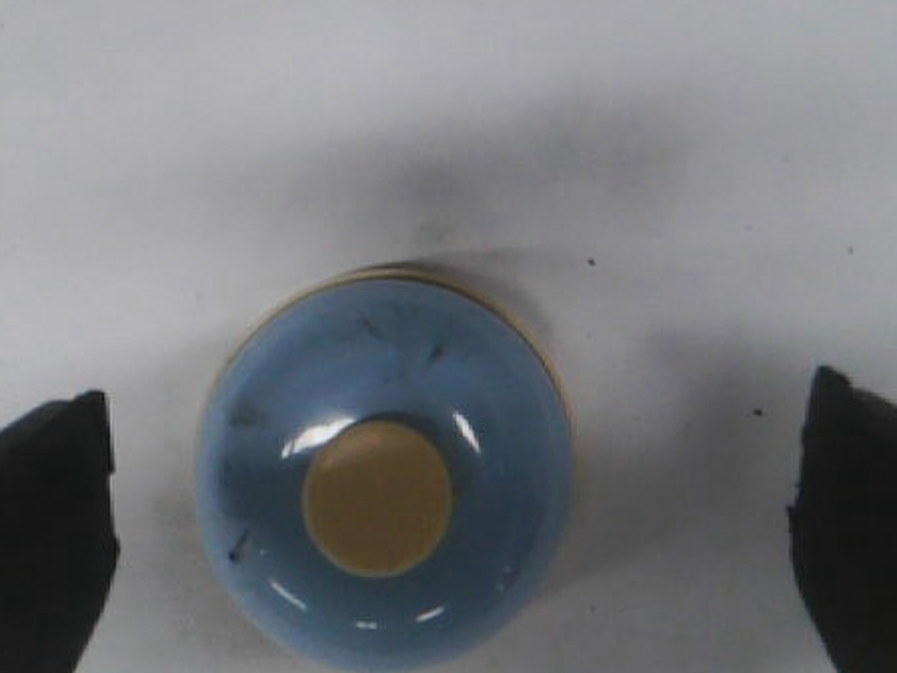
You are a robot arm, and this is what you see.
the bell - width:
5.6 centimeters
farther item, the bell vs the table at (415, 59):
the table
